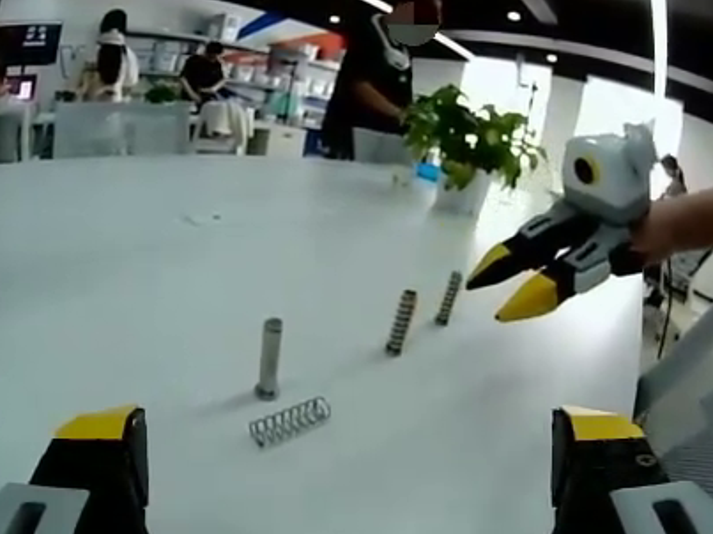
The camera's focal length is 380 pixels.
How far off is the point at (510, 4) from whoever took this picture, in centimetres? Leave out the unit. 303.1
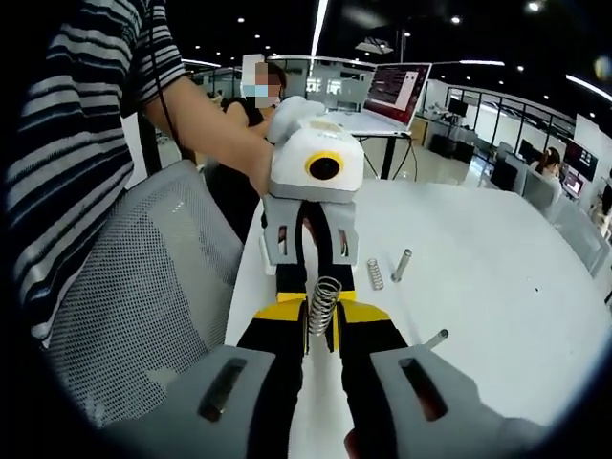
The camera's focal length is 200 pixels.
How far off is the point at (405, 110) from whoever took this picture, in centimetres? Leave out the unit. 54.0
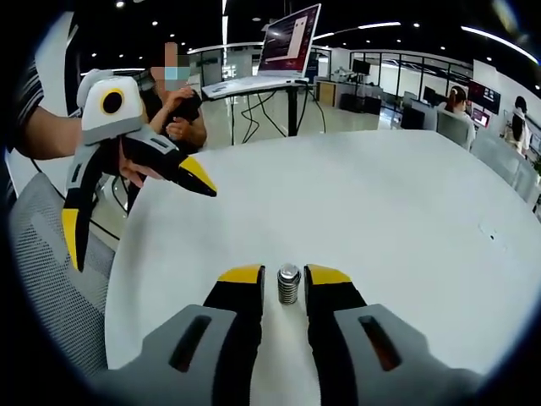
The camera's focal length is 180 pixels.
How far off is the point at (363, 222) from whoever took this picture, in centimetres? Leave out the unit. 21.9
